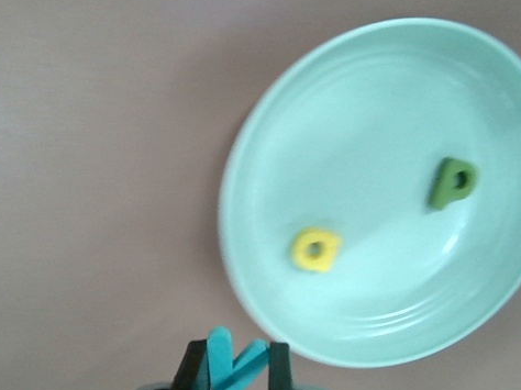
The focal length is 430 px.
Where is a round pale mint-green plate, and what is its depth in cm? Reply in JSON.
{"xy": [343, 145], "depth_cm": 23.8}
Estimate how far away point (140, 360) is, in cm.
26.2
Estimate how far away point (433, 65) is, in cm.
22.9
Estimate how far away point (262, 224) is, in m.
0.240
